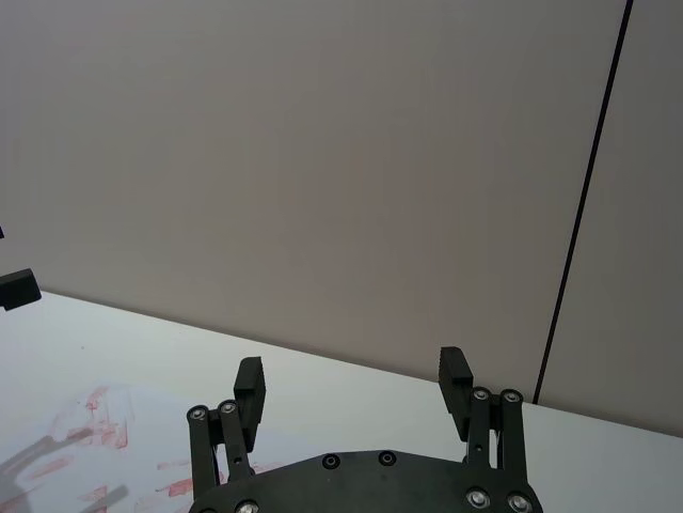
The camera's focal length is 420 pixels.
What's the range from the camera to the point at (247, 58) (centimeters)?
44.6 centimeters

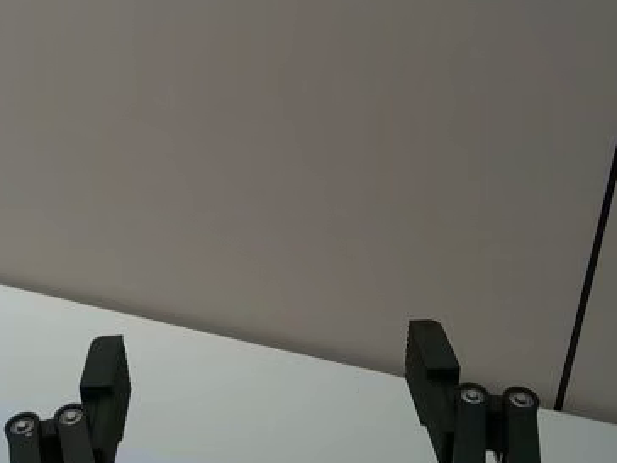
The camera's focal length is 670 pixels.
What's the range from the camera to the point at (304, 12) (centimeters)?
42.8 centimeters

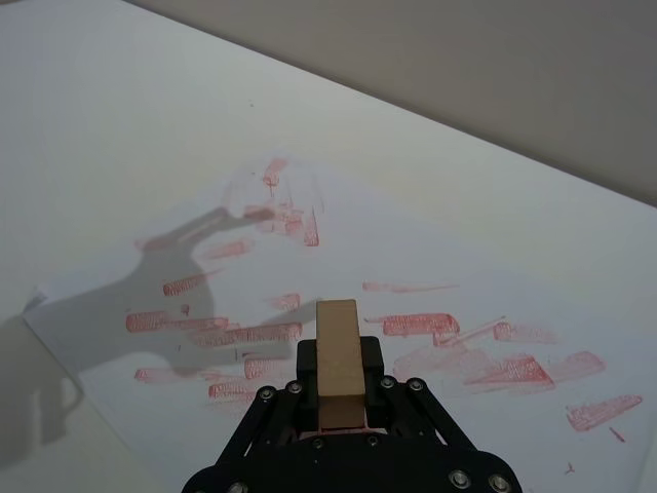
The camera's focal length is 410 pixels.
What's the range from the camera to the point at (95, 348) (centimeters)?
23.2 centimeters

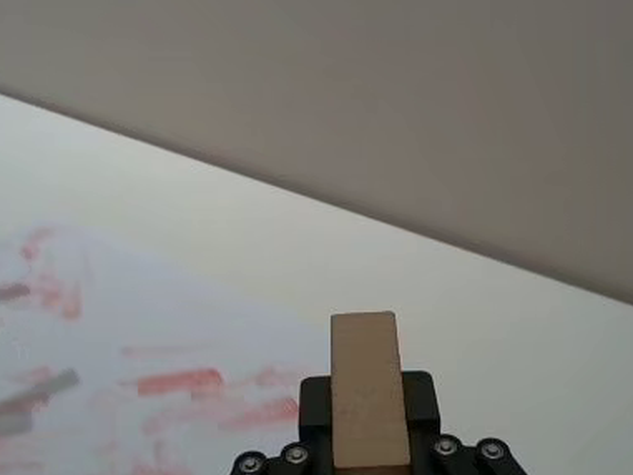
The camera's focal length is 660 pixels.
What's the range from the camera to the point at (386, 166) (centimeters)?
48.2 centimeters

